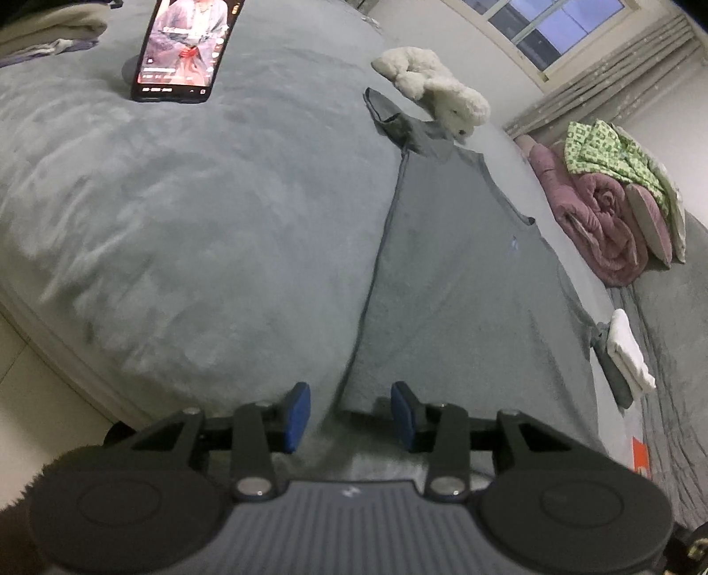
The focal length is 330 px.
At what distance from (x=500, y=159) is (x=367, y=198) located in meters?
0.77

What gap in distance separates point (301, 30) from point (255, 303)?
23.76 inches

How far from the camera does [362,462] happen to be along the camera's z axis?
167 millimetres

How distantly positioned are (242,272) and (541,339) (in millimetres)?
372

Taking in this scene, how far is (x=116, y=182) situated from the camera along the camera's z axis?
0.14 metres

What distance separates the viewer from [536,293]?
448mm

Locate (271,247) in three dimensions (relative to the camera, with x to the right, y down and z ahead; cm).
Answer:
(-4.8, -3.9, 19.5)

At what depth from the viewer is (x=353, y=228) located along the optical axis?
25.2cm

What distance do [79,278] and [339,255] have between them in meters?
0.17

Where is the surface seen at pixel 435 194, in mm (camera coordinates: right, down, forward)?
(102, -141, 370)

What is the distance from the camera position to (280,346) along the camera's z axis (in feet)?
0.56

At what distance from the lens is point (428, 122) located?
49.3 centimetres

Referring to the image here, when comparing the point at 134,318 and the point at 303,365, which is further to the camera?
the point at 303,365

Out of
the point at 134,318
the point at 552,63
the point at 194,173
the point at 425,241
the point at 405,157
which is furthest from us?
the point at 552,63

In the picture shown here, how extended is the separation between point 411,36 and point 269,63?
2.43 meters

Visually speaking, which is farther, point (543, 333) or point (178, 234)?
point (543, 333)

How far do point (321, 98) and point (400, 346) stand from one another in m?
0.31

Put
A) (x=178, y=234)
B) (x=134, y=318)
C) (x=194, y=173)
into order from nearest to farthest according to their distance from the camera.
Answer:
1. (x=134, y=318)
2. (x=178, y=234)
3. (x=194, y=173)

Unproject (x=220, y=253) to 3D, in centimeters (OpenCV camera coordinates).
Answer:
(-7.1, -3.2, 17.1)

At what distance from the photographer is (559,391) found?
1.147 ft

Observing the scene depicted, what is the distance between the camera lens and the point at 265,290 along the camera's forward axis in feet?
0.59

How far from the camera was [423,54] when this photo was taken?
586 millimetres

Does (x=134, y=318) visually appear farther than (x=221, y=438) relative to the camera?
Yes
